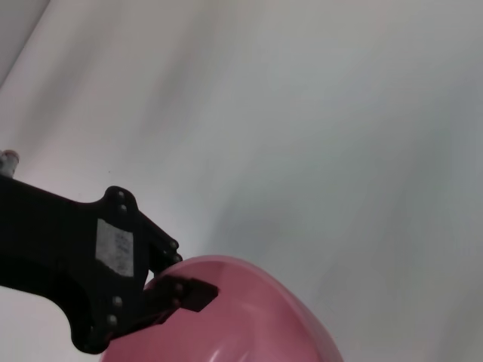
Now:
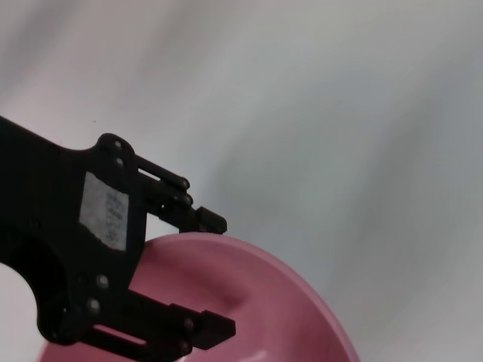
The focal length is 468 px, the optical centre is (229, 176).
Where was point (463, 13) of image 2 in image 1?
[418, 43]
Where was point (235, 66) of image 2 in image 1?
[228, 112]
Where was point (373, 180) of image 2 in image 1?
[358, 198]
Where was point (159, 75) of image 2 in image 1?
[164, 127]
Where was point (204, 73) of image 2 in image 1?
[202, 121]
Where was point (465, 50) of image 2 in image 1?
[424, 75]
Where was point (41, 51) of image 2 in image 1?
[62, 118]
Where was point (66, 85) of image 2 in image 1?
[86, 145]
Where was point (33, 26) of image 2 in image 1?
[54, 98]
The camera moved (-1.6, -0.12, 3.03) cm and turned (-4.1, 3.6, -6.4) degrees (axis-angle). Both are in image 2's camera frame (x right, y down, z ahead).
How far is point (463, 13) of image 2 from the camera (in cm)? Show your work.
Same point in image 1: (418, 43)
Lens distortion: small
Corrected for the turn = (418, 43) rotated by (4.1, -3.6, 6.4) degrees = (404, 30)
Parallax in x = 404 - 463 = -59 px
Pixels from centre = 404 - 229 = 175 px
Depth = (focal length * move right - pixels from centre * move ahead) / parallax = (468 * (-1.6) - 175 * 3.03) / (-59) = (-748.8 - 530.25) / (-59) = -1279.05 / (-59) = 21.7 cm
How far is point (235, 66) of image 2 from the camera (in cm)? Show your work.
Same point in image 1: (228, 112)
Lens distortion: small
Corrected for the turn = (228, 112) rotated by (4.1, -3.6, 6.4) degrees = (208, 76)
Parallax in x = 208 - 235 = -27 px
Pixels from centre = 208 - 229 = -21 px
Depth = (focal length * move right - pixels from centre * move ahead) / parallax = (468 * (-1.6) - (-21) * 3.03) / (-27) = (-748.8 - (-63.63)) / (-27) = -685.17 / (-27) = 25.4 cm
